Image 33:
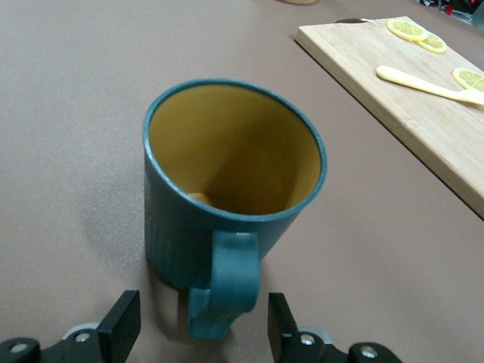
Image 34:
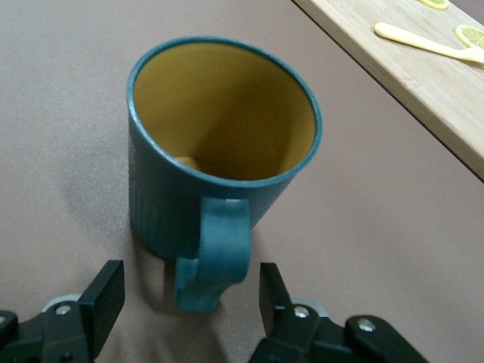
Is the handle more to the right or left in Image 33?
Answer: Right.
